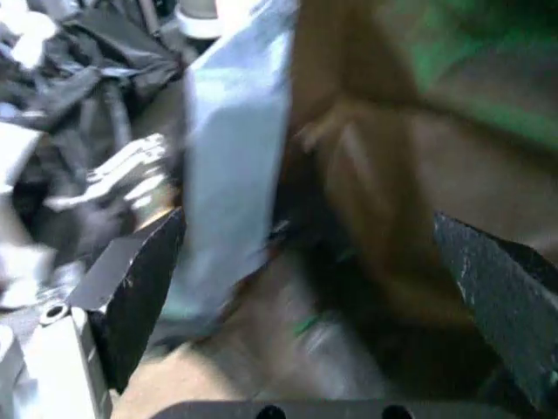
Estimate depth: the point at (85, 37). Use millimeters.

724 mm

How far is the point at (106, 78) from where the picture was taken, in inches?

25.1 in

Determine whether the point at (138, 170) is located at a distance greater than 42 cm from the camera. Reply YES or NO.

NO

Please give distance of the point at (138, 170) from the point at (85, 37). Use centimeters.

69.8 cm

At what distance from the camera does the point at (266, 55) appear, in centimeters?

15.1 cm

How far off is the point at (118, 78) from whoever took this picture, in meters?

0.654 m

